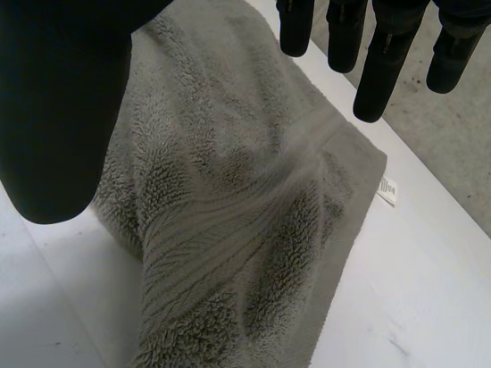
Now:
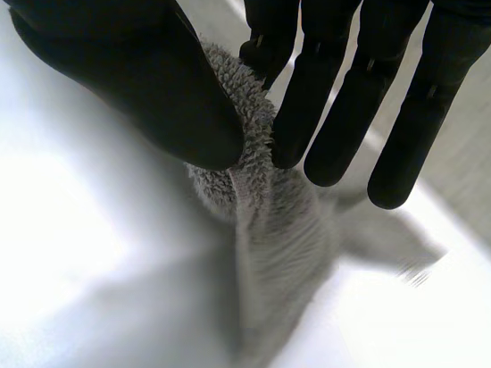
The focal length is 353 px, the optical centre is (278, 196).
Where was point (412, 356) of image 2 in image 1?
[414, 263]
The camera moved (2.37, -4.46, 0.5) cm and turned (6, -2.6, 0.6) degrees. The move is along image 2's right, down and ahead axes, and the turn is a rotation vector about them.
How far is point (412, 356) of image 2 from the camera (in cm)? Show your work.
In image 1: (414, 263)
Lens distortion: small
With the camera's turn undone = (414, 263) rotated by (-6, 2.6, -0.6) degrees = (438, 302)
Shift in y = 302 − 356 = -54 px
Pixels from centre = 302 − 196 = 106 px
Depth = (focal length × move down − pixels from centre × move ahead) / shift = (353 × (-4.46) − 106 × 0.5) / (-54) = (-1574.38 − 53) / (-54) = -1627.38 / (-54) = 30.1 cm
